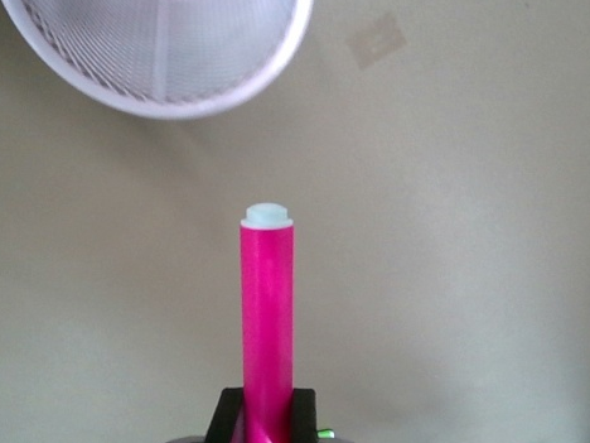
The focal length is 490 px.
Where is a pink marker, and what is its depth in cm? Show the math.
Location: (269, 341)
Edges: (242, 365), (293, 365)
Size in pixels = 293 - 242 = 51 px
Actual size ≈ 1.5 cm
Distance = focal length · actual size / size in pixels = 490 · 1.5 / 51 = 14.4 cm
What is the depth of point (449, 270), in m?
0.45
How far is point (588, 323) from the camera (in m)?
0.58
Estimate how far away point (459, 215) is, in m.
0.39
